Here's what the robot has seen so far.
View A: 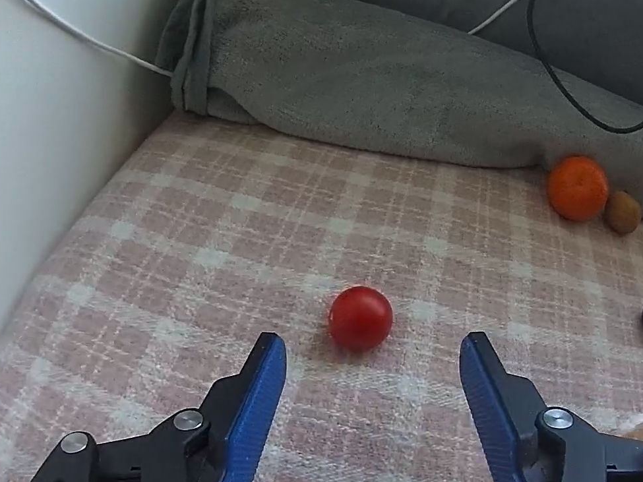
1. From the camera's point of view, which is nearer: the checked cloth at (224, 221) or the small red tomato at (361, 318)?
small red tomato
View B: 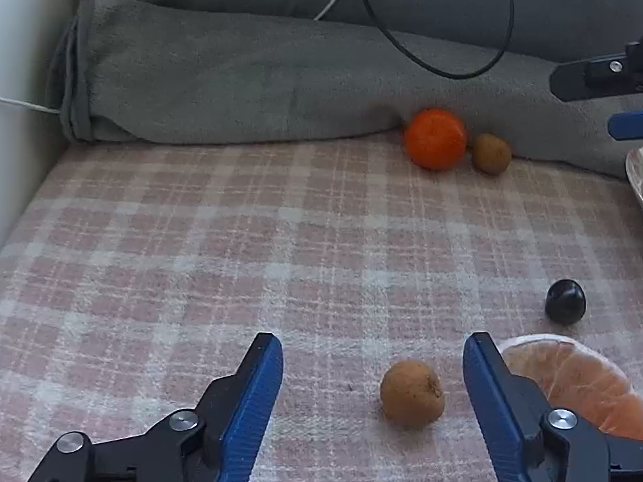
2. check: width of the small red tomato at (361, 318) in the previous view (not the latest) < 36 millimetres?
Yes
